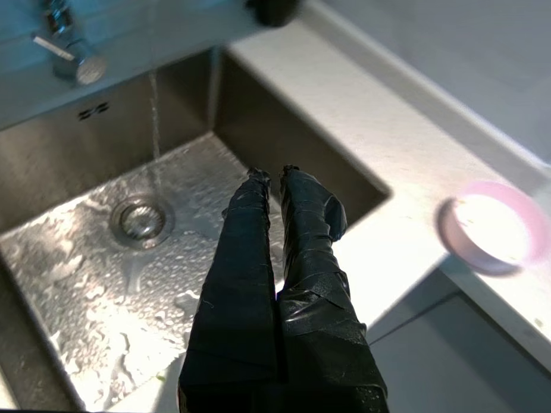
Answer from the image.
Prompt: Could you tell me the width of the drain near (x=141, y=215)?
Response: 11.0 centimetres

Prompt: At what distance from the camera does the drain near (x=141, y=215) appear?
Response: 71.0 centimetres

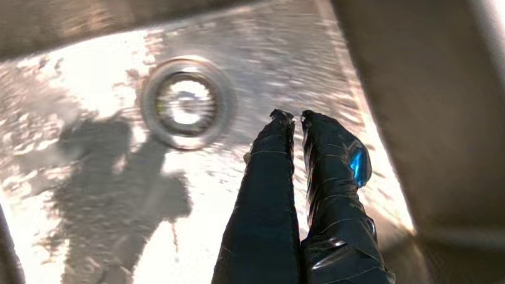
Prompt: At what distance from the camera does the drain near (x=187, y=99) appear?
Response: 50.3 centimetres

